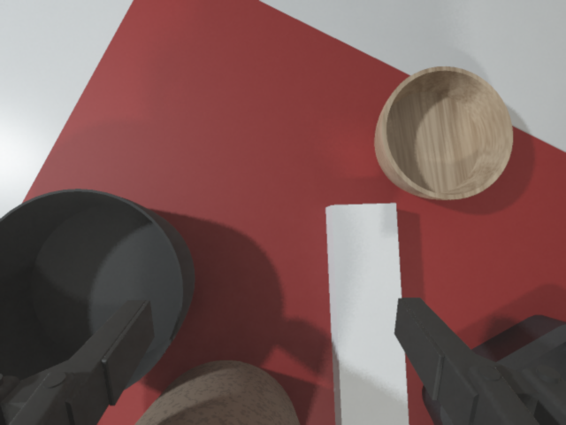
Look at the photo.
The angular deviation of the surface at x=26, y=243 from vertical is 6 degrees.
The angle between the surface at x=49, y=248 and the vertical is 90 degrees.
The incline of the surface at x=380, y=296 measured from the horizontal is 0 degrees.
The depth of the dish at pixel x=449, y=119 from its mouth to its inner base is 2 cm.
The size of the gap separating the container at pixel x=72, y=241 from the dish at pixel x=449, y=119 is 11 cm.
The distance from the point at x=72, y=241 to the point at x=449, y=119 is 22 cm.
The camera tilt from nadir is 5 degrees.
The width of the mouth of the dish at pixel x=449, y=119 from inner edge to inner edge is 6 cm.
